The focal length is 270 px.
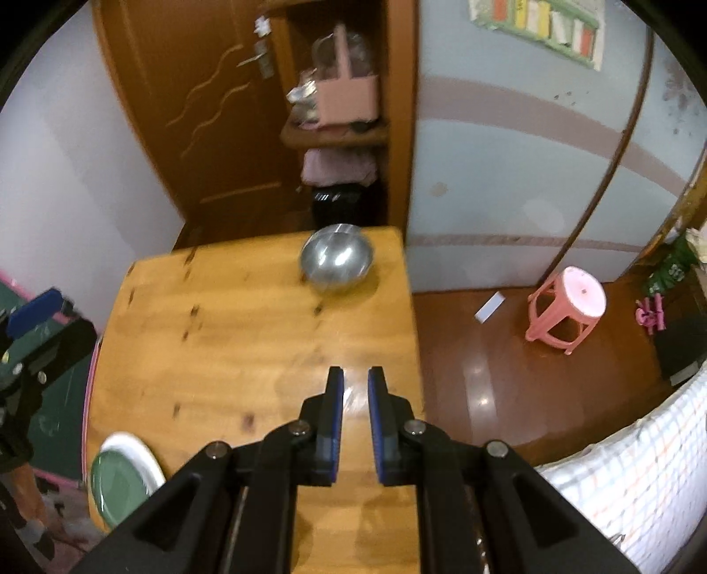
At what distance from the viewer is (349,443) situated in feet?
1.034

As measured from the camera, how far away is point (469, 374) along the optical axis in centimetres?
100.2

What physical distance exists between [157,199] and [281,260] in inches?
52.73

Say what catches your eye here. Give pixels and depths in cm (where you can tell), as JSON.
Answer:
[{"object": "wooden counter", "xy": [248, 353], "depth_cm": 38.6}, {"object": "lone steel bowl", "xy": [336, 258], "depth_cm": 42.0}, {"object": "white plate", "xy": [142, 451]}, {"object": "green plate", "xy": [117, 486]}]

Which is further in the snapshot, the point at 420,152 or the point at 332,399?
the point at 420,152

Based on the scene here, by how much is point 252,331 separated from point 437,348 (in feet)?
2.782

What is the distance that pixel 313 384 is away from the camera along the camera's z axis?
35.8 centimetres

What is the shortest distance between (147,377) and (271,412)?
262 mm

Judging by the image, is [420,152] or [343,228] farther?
[420,152]

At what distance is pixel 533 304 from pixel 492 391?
445 millimetres

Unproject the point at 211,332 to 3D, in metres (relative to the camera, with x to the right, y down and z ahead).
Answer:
(-0.241, 0.048, 0.409)

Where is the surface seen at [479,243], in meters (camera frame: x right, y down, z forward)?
(0.463, -0.226, 0.908)

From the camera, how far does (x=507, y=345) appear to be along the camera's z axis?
3.420ft

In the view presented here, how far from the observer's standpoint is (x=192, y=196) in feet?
4.399

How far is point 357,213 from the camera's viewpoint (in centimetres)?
103.0

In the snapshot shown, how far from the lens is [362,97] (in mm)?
584

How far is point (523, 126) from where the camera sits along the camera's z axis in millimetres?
486

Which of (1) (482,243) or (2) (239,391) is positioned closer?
(2) (239,391)
